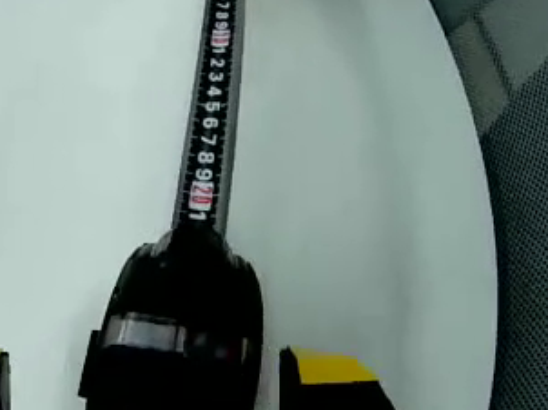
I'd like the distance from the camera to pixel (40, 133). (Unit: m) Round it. 0.18
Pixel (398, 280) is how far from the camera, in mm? 199
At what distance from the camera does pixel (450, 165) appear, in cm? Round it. 23
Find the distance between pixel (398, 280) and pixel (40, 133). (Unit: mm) 212
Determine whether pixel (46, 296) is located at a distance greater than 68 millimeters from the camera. Yes
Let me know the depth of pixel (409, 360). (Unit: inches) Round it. 7
